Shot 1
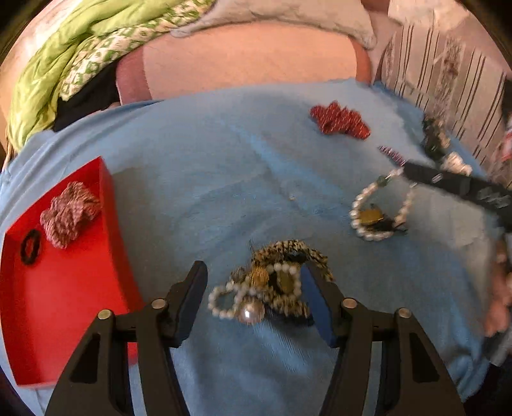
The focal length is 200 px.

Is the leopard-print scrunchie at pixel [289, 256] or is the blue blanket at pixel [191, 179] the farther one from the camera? the blue blanket
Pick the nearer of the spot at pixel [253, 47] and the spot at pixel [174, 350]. the spot at pixel [174, 350]
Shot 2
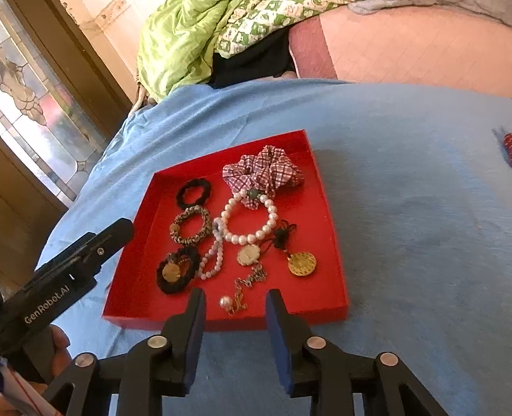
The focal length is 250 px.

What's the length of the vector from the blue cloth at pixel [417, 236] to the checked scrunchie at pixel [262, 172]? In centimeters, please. approx. 17.8 cm
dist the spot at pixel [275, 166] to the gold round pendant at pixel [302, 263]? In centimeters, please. approx. 11.2 cm
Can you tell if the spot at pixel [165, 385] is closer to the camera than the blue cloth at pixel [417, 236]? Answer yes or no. yes
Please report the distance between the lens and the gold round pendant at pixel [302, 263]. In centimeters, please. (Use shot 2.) approx. 21.4 cm
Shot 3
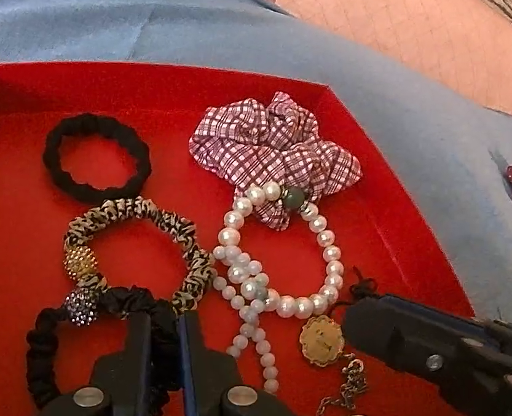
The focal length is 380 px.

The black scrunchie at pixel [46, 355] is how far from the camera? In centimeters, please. approx. 10.8 cm
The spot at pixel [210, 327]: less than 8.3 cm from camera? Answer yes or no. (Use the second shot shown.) no
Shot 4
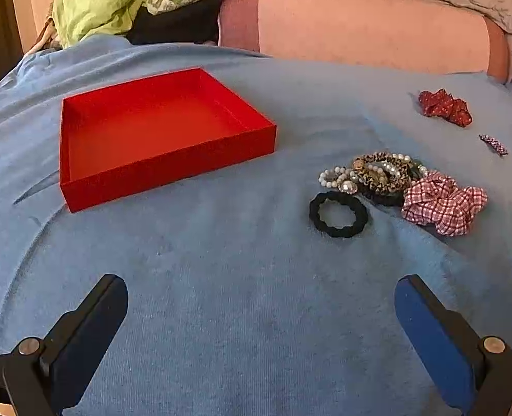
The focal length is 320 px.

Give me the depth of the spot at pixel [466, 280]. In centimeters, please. approx. 20.5 cm
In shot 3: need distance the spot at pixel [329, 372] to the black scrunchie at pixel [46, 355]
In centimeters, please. approx. 12.0 cm
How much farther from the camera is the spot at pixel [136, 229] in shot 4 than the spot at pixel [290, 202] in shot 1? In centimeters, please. 7.5 cm
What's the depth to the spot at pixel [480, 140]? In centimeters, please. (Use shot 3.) approx. 46.8 cm
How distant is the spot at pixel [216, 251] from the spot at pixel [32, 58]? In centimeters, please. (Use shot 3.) approx. 18.6 cm
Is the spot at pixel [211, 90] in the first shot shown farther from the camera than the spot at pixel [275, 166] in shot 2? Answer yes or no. yes
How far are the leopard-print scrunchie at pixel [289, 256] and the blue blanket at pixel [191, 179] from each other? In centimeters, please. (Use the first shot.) approx. 13.6 cm
